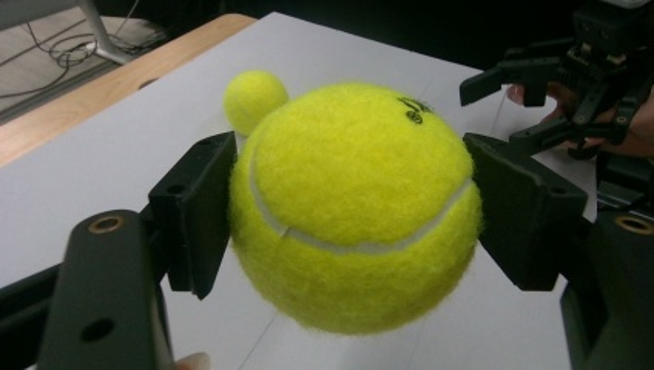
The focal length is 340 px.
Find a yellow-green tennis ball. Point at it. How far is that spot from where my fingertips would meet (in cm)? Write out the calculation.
Where the fingertips would meet: at (341, 170), depth ≈ 10.8 cm
Yellow-green tennis ball: at (355, 208), depth ≈ 5.9 cm
Forward = object depth − fingertip depth = 5.9 − 10.8 = -4.9 cm
Right of the fingertips ≈ 0.0 cm
Down from the fingertips ≈ 0.9 cm
Distance = √(forward² + right² + down²) = √((-4.9)² + 0.0² + 0.9²) = 5.0 cm
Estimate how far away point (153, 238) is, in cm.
7.3
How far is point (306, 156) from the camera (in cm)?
6.3
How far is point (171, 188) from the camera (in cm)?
7.4
